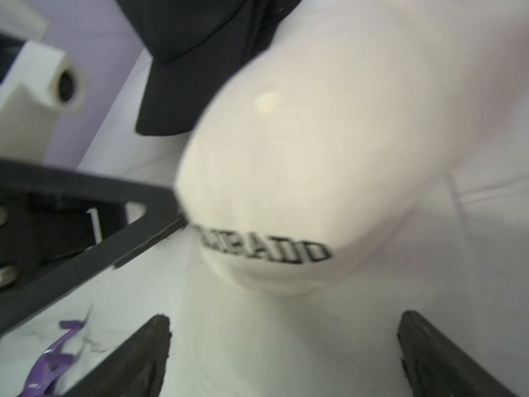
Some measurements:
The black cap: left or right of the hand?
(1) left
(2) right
1
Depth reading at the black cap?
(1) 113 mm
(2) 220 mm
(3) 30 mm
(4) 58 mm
2
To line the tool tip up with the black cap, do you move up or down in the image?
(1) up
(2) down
1
